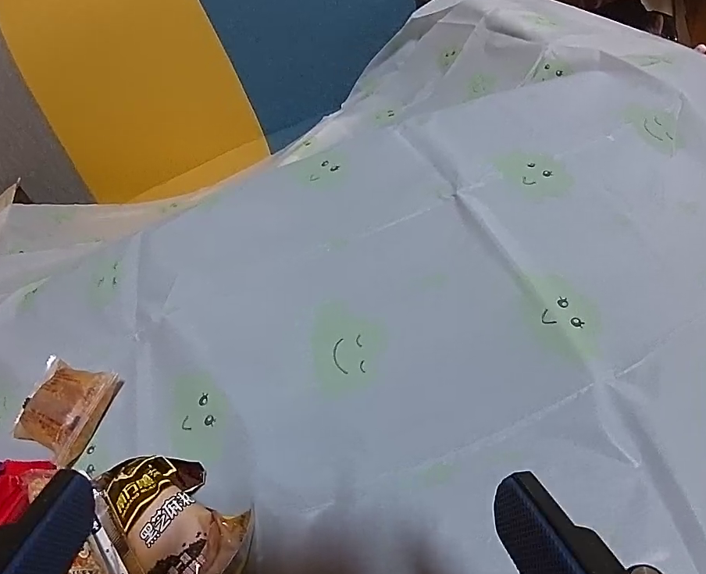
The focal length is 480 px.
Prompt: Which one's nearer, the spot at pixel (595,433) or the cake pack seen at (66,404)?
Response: spot at pixel (595,433)

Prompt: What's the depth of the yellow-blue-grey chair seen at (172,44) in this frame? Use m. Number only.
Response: 0.768

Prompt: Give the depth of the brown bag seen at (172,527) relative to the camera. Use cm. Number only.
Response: 19.3

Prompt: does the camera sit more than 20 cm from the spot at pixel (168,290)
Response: Yes.

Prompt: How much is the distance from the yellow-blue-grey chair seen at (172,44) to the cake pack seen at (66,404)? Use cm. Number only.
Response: 73.8

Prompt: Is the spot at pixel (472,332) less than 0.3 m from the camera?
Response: Yes.

